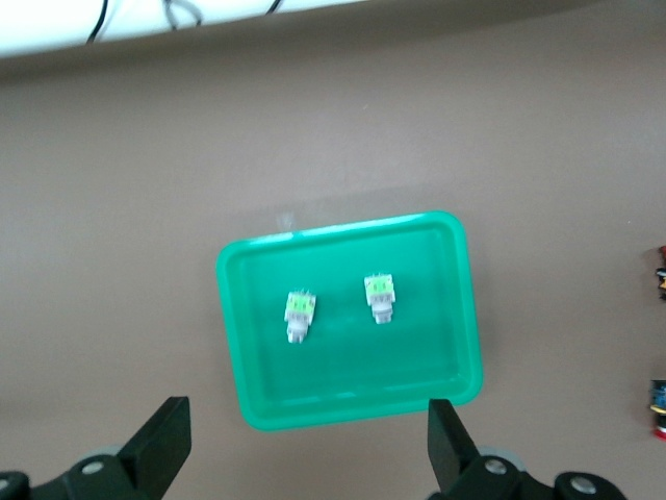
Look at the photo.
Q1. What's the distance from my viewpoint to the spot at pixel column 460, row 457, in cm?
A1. 11.3

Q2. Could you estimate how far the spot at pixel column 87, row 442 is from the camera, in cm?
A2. 58.9

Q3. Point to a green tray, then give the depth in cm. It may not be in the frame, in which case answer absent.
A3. column 343, row 415, 54.6 centimeters

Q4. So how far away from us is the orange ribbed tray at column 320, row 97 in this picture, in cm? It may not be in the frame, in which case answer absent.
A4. absent

